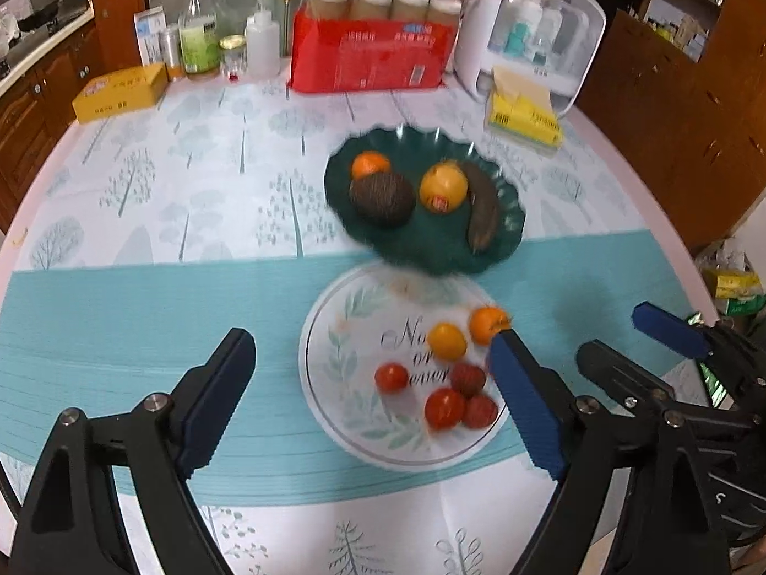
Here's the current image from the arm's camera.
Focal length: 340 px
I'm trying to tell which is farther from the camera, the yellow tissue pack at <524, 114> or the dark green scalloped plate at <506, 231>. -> the yellow tissue pack
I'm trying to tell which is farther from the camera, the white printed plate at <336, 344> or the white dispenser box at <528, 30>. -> the white dispenser box
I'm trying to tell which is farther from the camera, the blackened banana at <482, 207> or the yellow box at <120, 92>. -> the yellow box
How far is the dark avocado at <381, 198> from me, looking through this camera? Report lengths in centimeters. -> 32.6 centimeters
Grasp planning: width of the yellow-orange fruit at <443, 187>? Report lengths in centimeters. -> 6.0 centimeters
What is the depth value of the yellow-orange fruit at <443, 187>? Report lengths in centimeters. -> 35.7 centimeters
